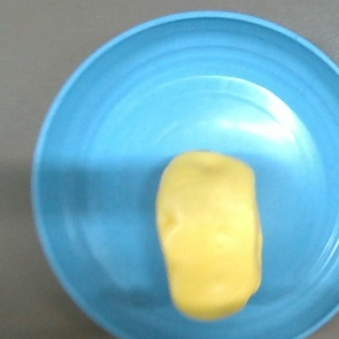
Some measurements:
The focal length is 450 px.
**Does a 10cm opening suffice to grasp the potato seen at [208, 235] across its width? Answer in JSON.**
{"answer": true}

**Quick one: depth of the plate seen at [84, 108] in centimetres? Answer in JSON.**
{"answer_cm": 24.8}

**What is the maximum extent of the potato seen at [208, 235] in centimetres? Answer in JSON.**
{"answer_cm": 8.8}

